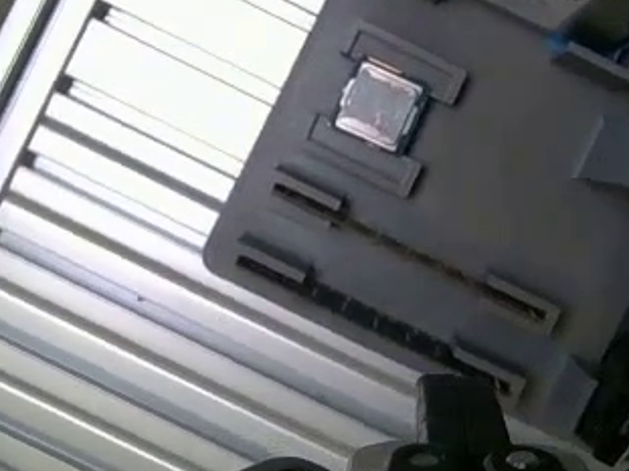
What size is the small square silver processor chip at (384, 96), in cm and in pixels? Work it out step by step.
Physical size ≈ 3.5 cm
Endpoints: (364, 141), (396, 71)
Size in the image = √((396 − 364)² + (141 − 71)²) = 77 px
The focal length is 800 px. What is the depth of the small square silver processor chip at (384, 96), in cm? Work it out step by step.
Depth = focal length × physical size ÷ size in the image = 800 × 3.5 ÷ 77 = 36.4 cm
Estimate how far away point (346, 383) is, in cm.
38.2
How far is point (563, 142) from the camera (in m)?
0.378
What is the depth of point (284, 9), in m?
0.381
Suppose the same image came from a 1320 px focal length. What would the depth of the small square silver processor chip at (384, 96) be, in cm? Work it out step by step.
Depth = focal length × physical size ÷ size in the image = 1320 × 3.5 ÷ 77 = 60.0 cm
